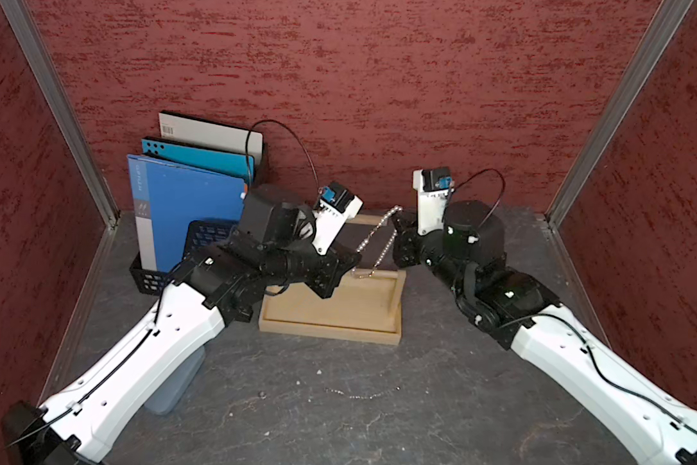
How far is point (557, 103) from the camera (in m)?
1.018
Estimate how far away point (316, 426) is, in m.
0.881
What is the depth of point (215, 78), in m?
0.963
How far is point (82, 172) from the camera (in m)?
1.124
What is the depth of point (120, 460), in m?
0.838
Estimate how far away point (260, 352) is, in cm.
97.8
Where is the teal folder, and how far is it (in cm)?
(220, 162), 94.8 cm
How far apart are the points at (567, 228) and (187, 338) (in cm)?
112.6
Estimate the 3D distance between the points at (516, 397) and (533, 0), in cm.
75.3
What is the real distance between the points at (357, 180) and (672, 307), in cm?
70.4
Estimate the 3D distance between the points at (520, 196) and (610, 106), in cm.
29.8
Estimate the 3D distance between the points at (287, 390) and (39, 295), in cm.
54.3
